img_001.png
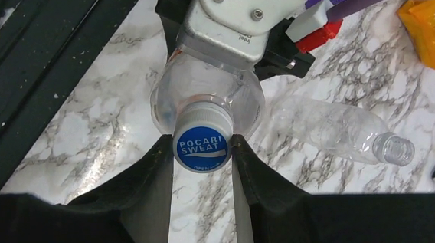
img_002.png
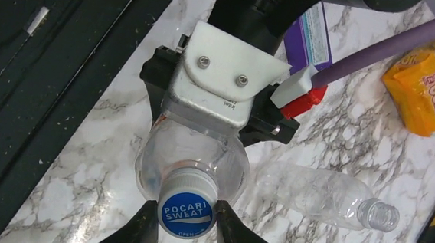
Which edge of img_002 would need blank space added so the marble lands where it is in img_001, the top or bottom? bottom
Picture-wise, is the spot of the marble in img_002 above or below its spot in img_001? below
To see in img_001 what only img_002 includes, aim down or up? up
